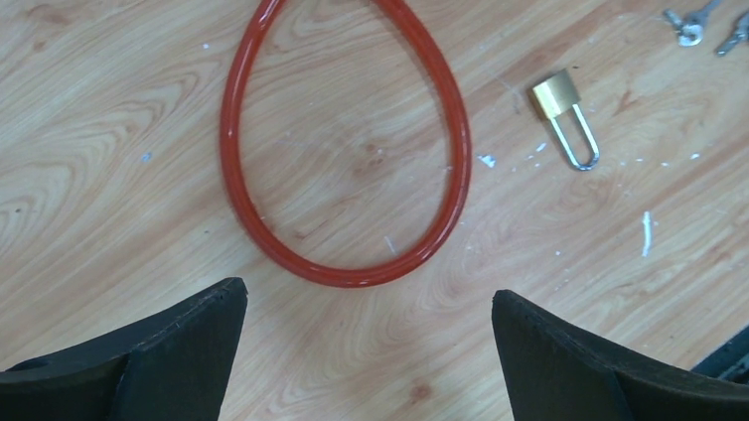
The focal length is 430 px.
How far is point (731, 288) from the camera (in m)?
0.33
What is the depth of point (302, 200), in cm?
29.3
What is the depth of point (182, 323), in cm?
10.1
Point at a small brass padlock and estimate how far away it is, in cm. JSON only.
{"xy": [555, 93], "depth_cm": 29.9}
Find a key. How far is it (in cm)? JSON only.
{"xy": [740, 36], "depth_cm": 32.4}
